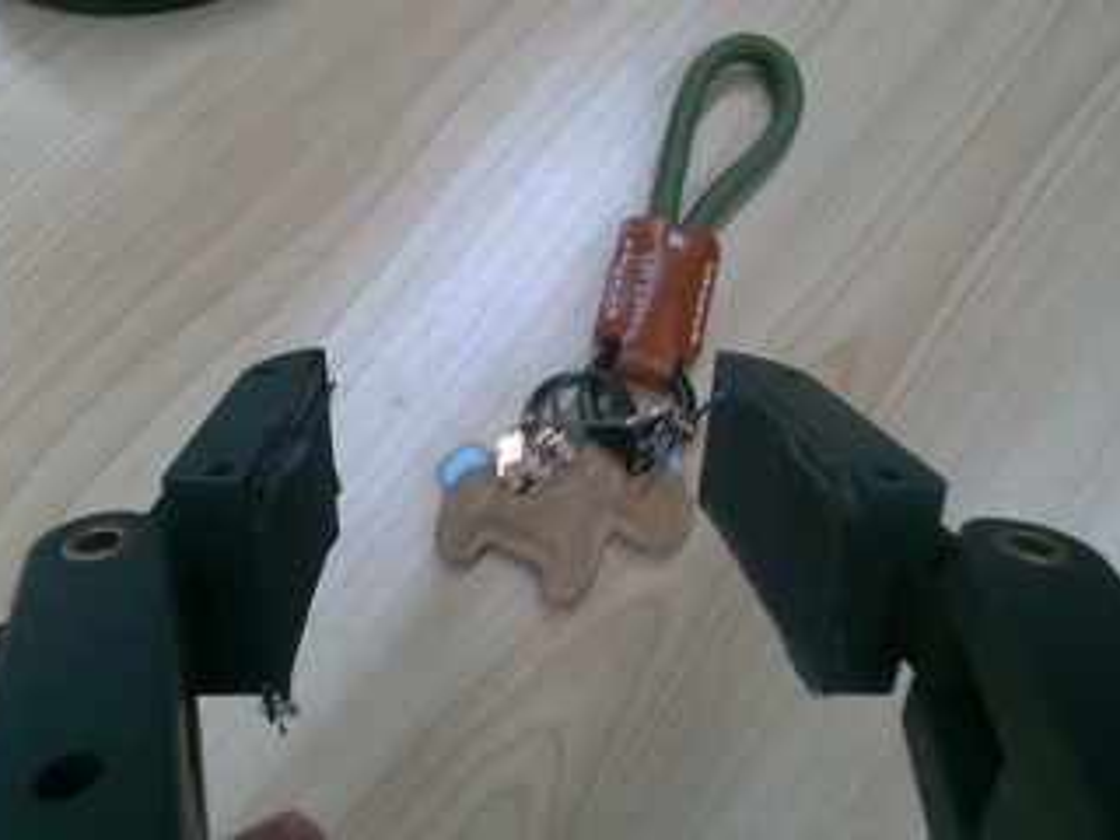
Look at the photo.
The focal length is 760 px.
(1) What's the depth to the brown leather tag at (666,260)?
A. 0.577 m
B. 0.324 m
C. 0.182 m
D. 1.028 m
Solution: C
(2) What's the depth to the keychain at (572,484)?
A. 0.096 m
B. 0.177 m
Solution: B
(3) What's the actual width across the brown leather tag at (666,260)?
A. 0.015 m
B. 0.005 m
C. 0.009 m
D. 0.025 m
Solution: D
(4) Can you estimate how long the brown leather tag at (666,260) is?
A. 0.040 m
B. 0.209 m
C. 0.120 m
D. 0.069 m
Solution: A
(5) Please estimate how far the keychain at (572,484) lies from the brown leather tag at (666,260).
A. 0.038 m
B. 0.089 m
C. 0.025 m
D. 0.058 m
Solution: D
